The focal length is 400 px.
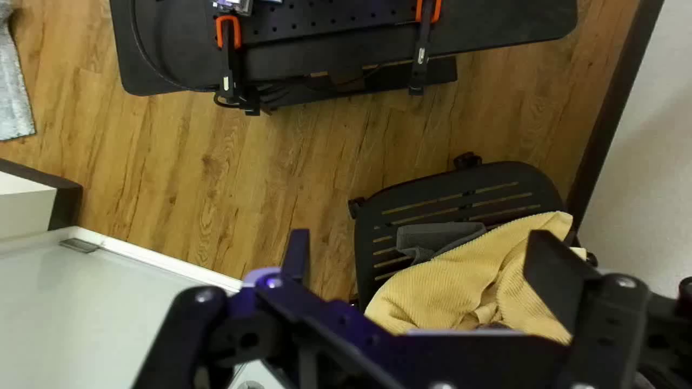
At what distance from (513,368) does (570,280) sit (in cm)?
5.7

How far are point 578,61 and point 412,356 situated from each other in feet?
4.634

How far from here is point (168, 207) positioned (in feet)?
4.529

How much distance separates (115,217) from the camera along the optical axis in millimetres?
1397

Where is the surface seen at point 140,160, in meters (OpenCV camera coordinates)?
(-0.710, -0.124, 1.371)

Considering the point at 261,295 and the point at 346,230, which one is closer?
the point at 261,295

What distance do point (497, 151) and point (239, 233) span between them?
0.902 m

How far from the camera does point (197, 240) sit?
138.3 centimetres

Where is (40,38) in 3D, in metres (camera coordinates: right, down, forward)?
(-1.043, -0.540, 1.354)

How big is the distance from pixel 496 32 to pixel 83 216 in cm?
148.5

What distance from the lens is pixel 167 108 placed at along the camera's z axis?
4.404 feet

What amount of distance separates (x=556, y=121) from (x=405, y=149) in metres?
0.477

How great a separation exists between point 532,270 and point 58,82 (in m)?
1.662

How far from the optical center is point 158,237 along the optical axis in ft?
4.570

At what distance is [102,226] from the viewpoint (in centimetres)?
140.5

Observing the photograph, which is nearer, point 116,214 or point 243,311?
point 243,311

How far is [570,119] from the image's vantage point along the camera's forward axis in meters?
1.241

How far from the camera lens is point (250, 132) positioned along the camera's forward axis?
1.329m

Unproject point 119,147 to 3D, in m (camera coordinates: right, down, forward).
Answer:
(-0.785, -0.169, 1.371)

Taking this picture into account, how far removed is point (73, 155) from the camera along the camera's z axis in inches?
54.55
